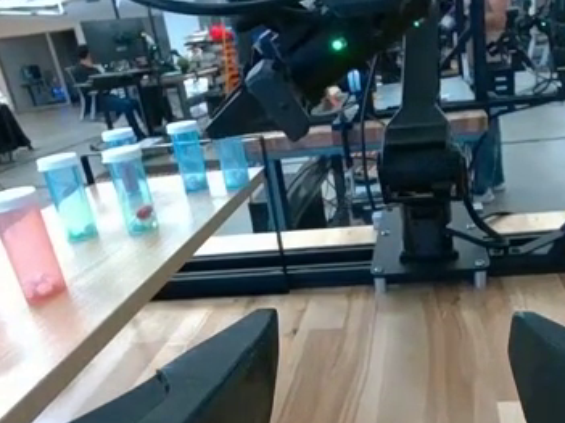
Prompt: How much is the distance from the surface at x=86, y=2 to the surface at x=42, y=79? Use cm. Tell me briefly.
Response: Roughly 71.5 cm.

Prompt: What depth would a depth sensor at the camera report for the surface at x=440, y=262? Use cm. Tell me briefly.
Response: Roughly 54.0 cm.

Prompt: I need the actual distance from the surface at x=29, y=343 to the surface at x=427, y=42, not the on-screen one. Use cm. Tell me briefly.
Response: Estimated: 39.9 cm.

